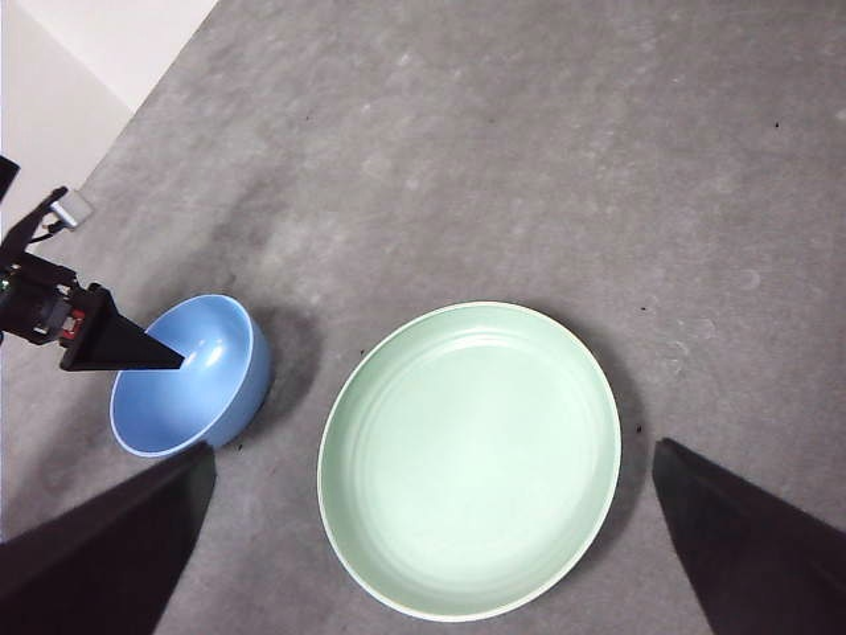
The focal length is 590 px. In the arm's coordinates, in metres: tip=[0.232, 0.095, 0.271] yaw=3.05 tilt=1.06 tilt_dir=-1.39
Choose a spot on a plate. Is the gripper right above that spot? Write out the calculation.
Plate: at (469, 457)
Where the gripper would land: (644, 632)
Error right in the image ≈ -0.086 m
Error up in the image ≈ 0.103 m
Image right, in the arm's axes = (cos(yaw), sin(yaw)) = (cos(3.05), sin(3.05)) = (-0.996, 0.091)
Image up, in the arm's axes = (-sin(yaw), cos(yaw)) = (-0.091, -0.996)
Move = error right · image right + error up · image up = -0.086 · (-0.996, 0.091) + 0.103 · (-0.091, -0.996) = (0.076, -0.110) m
Target = tip + move = (0.232, 0.095) + (0.076, -0.110) = (0.308, -0.015) m
Distance to move = √(0.076² + (-0.110)²) = 0.134 m
Lined up (within 0.02 m)? 0.134 ≥ 0.02, so no
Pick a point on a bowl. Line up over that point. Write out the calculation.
Bowl: at (192, 375)
Where the gripper would land: (644, 632)
Error right in the image ≈ -0.324 m
Error up in the image ≈ 0.207 m
Image right, in the arm's axes = (cos(yaw), sin(yaw)) = (cos(3.05), sin(3.05)) = (-0.996, 0.091)
Image up, in the arm's axes = (-sin(yaw), cos(yaw)) = (-0.091, -0.996)
Move = error right · image right + error up · image up = -0.324 · (-0.996, 0.091) + 0.207 · (-0.091, -0.996) = (0.304, -0.236) m
Target = tip + move = (0.232, 0.095) + (0.304, -0.236) = (0.536, -0.141) m
Distance to move = √(0.304² + (-0.236)²) = 0.385 m
Lined up already (within 0.02 m)? 0.385 ≥ 0.02, so no
